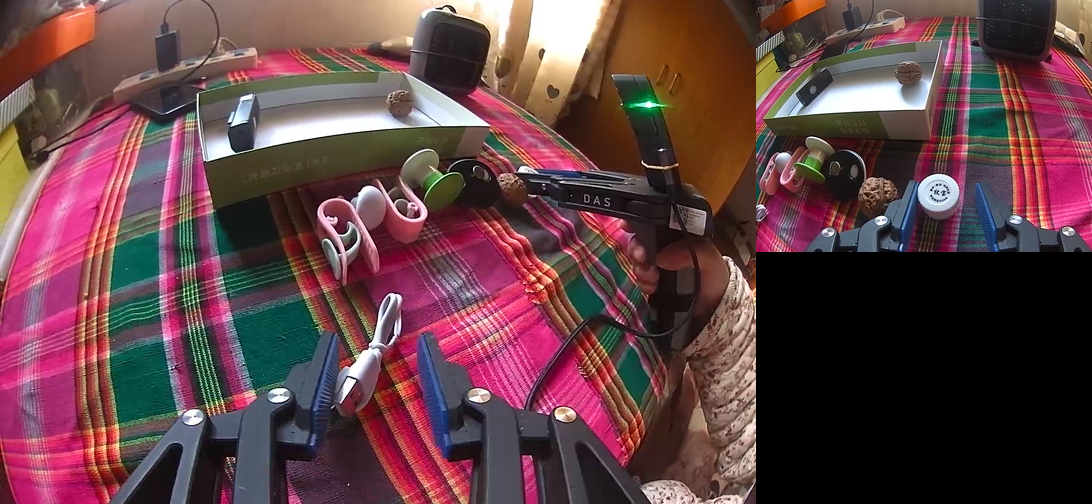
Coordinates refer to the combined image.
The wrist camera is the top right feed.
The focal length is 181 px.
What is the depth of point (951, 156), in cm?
14.5
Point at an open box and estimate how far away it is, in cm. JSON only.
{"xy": [900, 125], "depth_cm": 14.4}
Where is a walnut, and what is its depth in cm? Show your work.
Pixel: (908, 73)
Edges: (894, 73), (922, 73)
Apparent size = 922 − 894 = 28 px
Physical size ≈ 3.2 cm
Distance = focal length × physical size ÷ apparent size = 181 × 3.2 ÷ 28 = 20.7 cm
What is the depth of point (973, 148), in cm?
15.0
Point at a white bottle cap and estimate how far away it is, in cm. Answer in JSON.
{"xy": [938, 197], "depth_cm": 10.9}
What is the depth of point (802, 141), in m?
0.17
